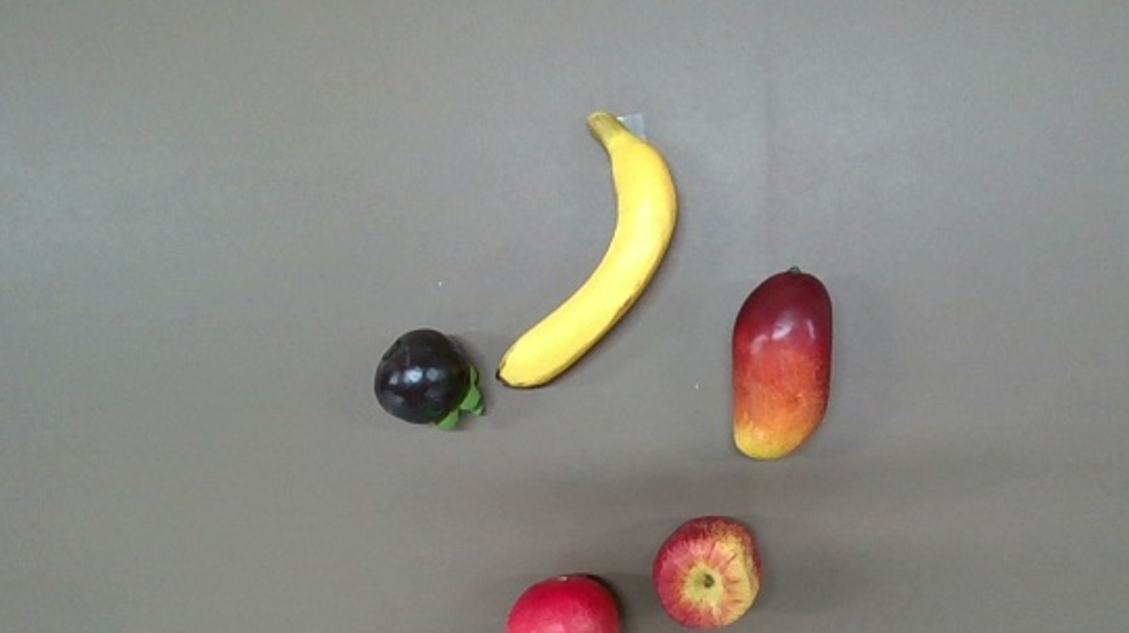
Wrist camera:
### Once the picture is given a quarter turn to the right, is the dark purple fruit at x=425, y=372 positioned lower or higher than the apple at x=707, y=563?
[a] lower [b] higher
[b] higher

### If you cut out the dark purple fruit at x=425, y=372 and the apple at x=707, y=563 and pasted them in a row keeping their left-to-right order, which would be leftmost, the dark purple fruit at x=425, y=372 or the apple at x=707, y=563?
[a] the dark purple fruit [b] the apple
[a] the dark purple fruit

